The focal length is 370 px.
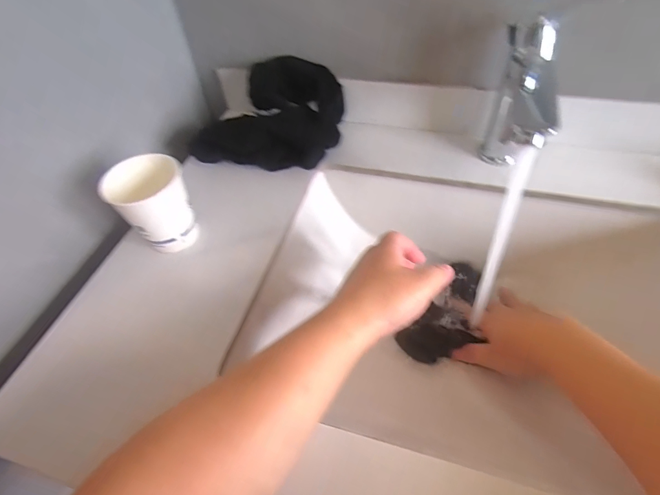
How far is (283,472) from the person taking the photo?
246 mm

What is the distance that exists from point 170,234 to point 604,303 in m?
0.53

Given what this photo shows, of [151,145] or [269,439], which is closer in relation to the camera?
[269,439]

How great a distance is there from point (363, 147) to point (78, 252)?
40.4cm

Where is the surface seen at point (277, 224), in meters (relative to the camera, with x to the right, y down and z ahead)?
(-0.061, -0.027, 0.431)

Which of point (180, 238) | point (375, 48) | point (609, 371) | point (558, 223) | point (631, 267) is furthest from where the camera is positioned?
point (375, 48)

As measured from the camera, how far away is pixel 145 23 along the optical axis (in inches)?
17.45

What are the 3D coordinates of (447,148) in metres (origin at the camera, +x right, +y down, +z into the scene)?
(0.149, -0.127, 0.473)

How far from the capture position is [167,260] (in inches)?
16.26

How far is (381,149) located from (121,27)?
1.084ft

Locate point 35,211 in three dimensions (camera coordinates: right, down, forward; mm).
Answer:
(-320, -39, 402)

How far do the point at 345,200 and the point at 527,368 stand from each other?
29.7cm

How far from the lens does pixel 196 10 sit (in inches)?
18.86

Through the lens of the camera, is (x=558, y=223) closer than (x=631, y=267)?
No

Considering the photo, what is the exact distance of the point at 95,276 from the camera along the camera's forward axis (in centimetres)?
39.0

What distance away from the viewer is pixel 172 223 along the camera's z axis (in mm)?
376

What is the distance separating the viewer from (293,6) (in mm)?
572

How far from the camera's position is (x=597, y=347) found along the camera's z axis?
32.1 centimetres

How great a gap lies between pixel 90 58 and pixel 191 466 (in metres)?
0.41

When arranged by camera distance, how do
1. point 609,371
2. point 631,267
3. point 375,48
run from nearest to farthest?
point 609,371 < point 631,267 < point 375,48

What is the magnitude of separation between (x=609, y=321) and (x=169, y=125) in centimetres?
64.3

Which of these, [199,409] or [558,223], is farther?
[558,223]

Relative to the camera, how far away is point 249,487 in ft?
0.75
